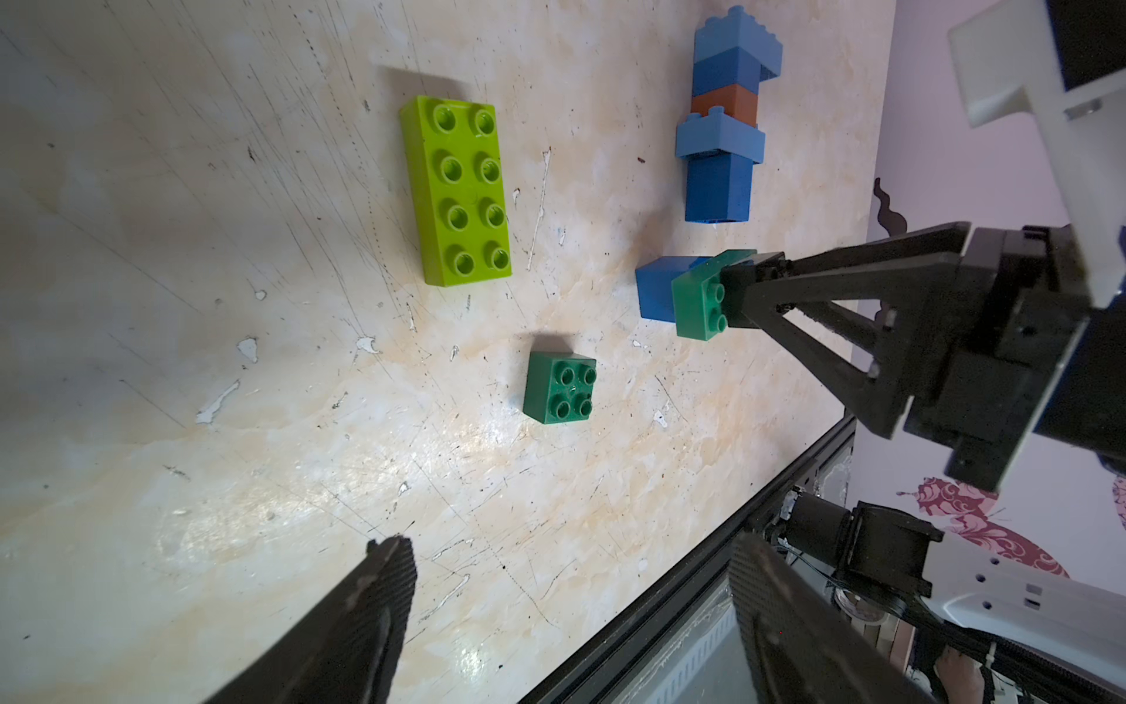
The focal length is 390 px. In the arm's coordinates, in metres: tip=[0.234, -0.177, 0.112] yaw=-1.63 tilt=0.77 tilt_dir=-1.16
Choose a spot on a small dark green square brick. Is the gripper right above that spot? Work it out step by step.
Small dark green square brick: pixel (560, 375)
Where the gripper would land: (415, 435)
Offset right in the picture ≈ 0.064 m
Offset up in the picture ≈ 0.019 m
Picture right, in the arm's axes = (cos(yaw), sin(yaw)) = (cos(-1.63), sin(-1.63)) = (-0.059, -0.998)
Picture up, in the arm's axes = (-sin(yaw), cos(yaw)) = (0.998, -0.059)
Move = offset right × picture right + offset up × picture up = 0.064 × (-0.059, -0.998) + 0.019 × (0.998, -0.059) = (0.015, -0.065) m
Goal = tip + move = (0.234, -0.177) + (0.015, -0.065) = (0.249, -0.242) m
Distance to move = √(0.015² + (-0.065)²) = 0.067 m
Lined up (within 0.02 m)? 0.067 ≥ 0.02, so no
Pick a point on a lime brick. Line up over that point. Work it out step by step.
Lime brick: pixel (451, 140)
Where the gripper would land: (415, 435)
Offset right in the picture ≈ 0.011 m
Offset up in the picture ≈ 0.111 m
Picture right, in the arm's axes = (cos(yaw), sin(yaw)) = (cos(-1.63), sin(-1.63)) = (-0.059, -0.998)
Picture up, in the arm's axes = (-sin(yaw), cos(yaw)) = (0.998, -0.059)
Move = offset right × picture right + offset up × picture up = 0.011 × (-0.059, -0.998) + 0.111 × (0.998, -0.059) = (0.110, -0.018) m
Goal = tip + move = (0.234, -0.177) + (0.110, -0.018) = (0.344, -0.195) m
Distance to move = √(0.110² + (-0.018)²) = 0.111 m
Lined up before the move (within 0.02 m)? 0.111 ≥ 0.02, so no
